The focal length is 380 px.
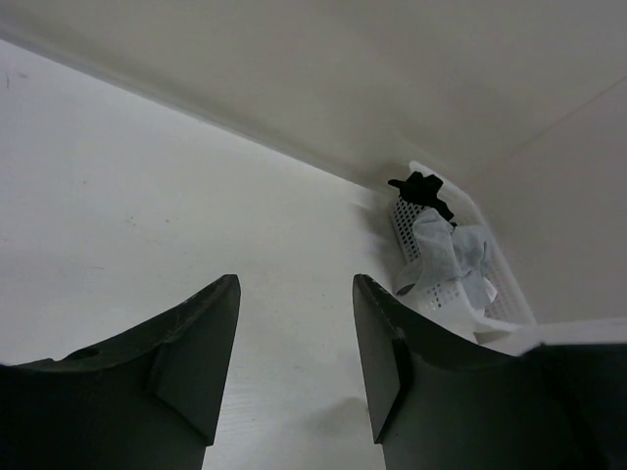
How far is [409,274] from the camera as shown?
660mm

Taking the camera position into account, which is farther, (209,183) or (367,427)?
(209,183)

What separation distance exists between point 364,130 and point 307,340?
41.4 centimetres

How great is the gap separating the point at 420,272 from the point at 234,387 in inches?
15.00

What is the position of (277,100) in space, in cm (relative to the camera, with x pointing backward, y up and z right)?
(-61.5, 22.6, -4.6)

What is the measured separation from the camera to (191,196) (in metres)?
0.483

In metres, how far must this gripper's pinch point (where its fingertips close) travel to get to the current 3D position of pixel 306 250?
0.424

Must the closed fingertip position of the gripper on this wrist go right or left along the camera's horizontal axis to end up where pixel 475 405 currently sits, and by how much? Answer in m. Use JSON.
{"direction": "right", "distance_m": 0.027}

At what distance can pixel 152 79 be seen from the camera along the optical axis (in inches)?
21.22

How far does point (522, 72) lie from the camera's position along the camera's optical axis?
652mm

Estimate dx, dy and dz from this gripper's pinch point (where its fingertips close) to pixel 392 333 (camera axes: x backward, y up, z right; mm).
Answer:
(63, -5, 24)

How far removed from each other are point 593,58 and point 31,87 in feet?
2.760

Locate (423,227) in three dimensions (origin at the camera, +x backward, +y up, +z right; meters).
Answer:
(-0.644, 0.022, 0.198)

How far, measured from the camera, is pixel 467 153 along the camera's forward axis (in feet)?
2.690

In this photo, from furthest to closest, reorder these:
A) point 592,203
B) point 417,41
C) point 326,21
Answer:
1. point 592,203
2. point 417,41
3. point 326,21

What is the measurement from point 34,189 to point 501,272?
809 mm

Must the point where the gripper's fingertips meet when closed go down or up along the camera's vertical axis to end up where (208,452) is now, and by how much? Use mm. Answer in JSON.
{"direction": "down", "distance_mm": 172}

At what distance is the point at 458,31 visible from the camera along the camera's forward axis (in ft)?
1.847

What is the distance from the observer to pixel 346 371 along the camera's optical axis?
49.6 cm

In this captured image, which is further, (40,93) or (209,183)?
(209,183)

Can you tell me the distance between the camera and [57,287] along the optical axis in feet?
1.081

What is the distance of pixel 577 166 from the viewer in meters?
0.737

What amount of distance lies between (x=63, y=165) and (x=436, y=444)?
1.449 feet

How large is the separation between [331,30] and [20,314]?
49.5 centimetres

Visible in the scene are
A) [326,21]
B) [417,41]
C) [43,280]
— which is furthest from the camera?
[417,41]

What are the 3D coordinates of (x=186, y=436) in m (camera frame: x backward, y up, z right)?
(-0.091, -0.047, -0.029)

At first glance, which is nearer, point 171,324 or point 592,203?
point 171,324
